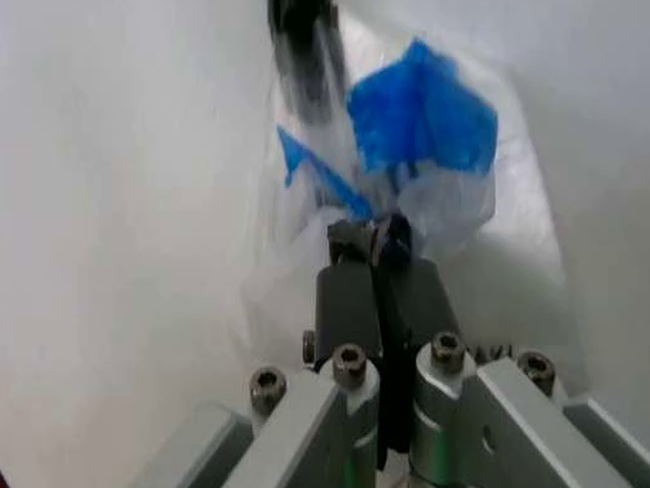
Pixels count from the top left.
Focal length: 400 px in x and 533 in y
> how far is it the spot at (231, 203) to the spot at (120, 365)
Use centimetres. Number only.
26.8
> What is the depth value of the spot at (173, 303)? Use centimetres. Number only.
49.9
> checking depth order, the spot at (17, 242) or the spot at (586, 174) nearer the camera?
spot at (586, 174)
